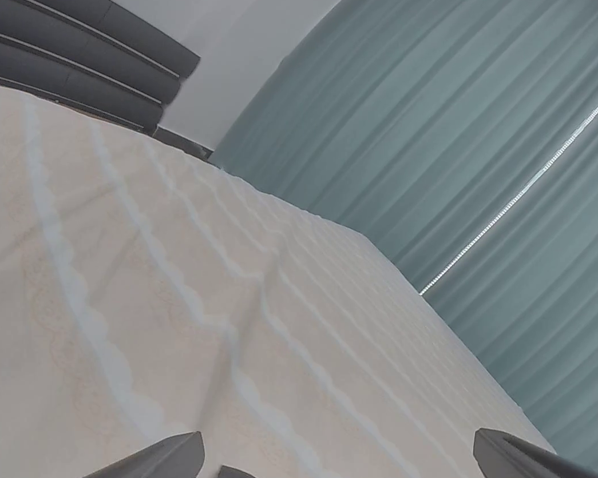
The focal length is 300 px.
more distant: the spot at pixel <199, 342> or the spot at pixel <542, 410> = spot at pixel <542, 410>
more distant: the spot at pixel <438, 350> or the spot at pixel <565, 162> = spot at pixel <565, 162>
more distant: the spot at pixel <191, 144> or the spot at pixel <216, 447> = spot at pixel <191, 144>
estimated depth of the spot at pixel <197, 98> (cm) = 187.2
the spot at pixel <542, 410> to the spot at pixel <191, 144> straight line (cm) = 262.7
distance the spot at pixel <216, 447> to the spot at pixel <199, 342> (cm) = 6.9
